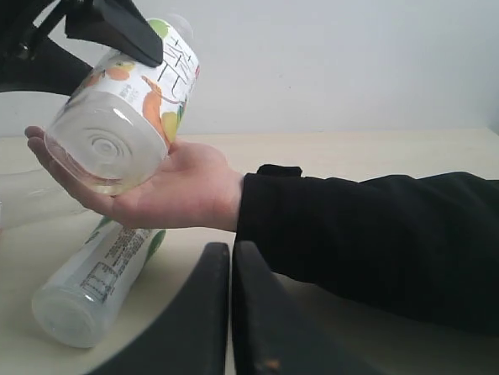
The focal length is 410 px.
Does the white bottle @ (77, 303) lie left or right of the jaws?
left
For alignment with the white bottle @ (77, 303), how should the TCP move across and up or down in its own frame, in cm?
11.0 centimeters to the left / 13.2 centimeters down
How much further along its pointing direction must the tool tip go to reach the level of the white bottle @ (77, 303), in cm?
14.7 centimeters
